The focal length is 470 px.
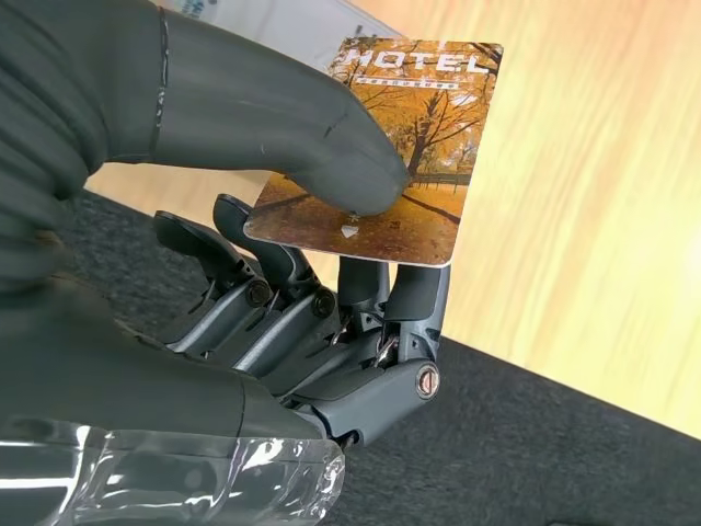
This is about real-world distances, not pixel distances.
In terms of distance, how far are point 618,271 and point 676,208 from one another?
0.07 metres

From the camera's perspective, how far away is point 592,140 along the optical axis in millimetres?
304

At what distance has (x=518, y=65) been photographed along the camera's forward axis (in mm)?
286

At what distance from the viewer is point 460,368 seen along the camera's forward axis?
1.12 meters

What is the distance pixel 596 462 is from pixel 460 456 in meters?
0.45

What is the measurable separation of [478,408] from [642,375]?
86.8 cm

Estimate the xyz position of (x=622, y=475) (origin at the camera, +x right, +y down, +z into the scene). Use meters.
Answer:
(0.790, 0.617, 1.289)

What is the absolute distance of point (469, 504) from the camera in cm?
115.2

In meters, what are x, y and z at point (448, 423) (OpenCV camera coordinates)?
(0.239, 0.390, 1.123)

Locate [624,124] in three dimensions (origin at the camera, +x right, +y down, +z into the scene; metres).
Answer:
(0.191, -0.096, 0.312)

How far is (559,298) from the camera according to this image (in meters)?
0.30

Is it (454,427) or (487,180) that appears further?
(454,427)

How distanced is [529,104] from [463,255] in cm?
10.6

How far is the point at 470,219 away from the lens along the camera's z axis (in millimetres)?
281

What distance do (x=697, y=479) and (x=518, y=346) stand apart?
1595 millimetres

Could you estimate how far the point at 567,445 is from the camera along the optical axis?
122.7cm

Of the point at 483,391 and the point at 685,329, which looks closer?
the point at 685,329

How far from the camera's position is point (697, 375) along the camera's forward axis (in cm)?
34.1

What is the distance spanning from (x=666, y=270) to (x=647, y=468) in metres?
1.33

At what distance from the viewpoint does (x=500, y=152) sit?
28.5 cm

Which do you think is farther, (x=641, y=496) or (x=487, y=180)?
(x=641, y=496)
